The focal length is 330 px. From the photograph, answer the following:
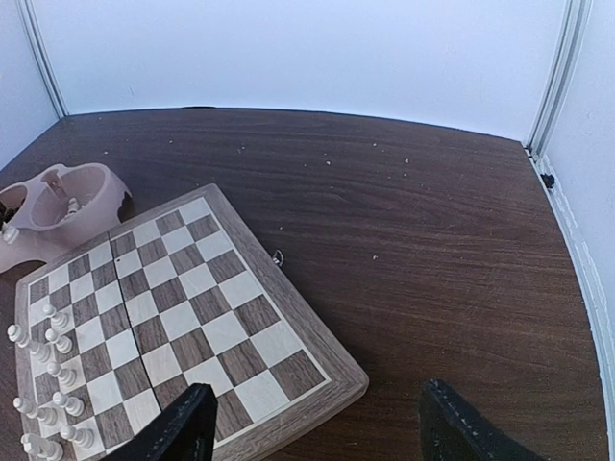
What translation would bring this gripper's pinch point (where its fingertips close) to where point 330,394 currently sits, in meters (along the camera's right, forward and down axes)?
(0.011, 0.117, 0.062)

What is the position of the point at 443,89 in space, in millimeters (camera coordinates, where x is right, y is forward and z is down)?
(230, 505, -241)

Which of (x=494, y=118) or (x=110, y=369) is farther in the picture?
(x=494, y=118)

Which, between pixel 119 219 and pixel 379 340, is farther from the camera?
pixel 119 219

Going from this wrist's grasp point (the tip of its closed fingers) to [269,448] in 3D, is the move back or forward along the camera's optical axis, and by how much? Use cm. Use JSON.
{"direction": "forward", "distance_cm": 9.0}

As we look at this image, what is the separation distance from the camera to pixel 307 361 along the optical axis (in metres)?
0.228

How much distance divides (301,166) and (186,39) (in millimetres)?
382

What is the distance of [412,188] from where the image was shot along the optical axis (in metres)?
0.403

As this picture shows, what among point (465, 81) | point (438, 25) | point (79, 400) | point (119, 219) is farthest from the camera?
point (465, 81)

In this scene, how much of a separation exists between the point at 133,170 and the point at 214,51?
0.923ft

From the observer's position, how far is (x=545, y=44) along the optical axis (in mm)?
389

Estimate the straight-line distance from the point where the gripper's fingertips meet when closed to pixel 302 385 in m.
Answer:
0.135

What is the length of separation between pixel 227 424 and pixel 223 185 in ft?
0.992

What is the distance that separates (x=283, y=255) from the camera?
1.087ft

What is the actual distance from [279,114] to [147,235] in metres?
0.340

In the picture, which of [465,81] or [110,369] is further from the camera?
[465,81]

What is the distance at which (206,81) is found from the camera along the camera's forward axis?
1.958ft

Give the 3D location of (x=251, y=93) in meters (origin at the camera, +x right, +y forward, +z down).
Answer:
(-0.119, 0.598, -0.264)

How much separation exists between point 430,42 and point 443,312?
429 millimetres

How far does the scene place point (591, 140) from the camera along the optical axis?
348 millimetres

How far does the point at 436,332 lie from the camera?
26.4cm

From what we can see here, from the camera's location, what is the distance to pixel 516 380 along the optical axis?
22.2cm

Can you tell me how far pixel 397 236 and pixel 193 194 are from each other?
239 mm

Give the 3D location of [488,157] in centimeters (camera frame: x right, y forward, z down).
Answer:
(27.8, 45.5, -11.0)

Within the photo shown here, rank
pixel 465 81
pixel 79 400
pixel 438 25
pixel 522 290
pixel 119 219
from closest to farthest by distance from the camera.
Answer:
pixel 79 400 < pixel 522 290 < pixel 119 219 < pixel 438 25 < pixel 465 81

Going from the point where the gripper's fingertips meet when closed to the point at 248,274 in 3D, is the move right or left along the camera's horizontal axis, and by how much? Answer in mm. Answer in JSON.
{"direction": "left", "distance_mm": 58}

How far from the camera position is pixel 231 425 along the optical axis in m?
0.192
